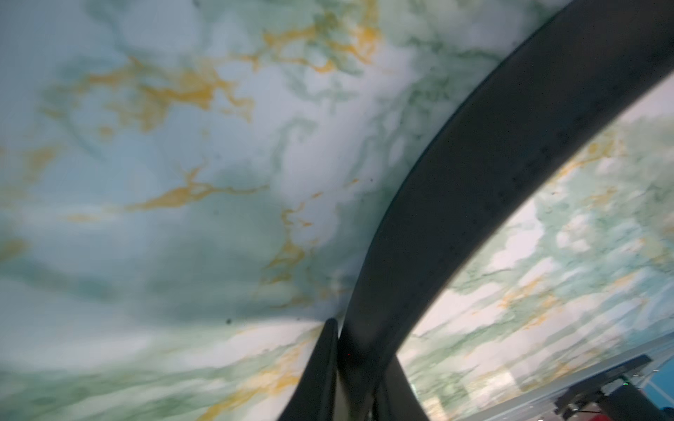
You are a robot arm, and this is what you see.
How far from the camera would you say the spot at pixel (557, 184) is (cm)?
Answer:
10.3
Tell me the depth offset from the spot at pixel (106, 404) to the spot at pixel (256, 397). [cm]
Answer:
2.7
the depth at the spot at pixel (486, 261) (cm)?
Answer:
11.5
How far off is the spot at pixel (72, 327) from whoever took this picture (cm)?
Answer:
6.9
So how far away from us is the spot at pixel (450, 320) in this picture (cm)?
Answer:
13.4
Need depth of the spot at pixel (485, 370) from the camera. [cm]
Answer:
19.4
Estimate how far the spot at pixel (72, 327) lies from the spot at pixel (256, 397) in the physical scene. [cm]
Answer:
8.0
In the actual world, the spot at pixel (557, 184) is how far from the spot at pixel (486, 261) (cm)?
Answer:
4.4
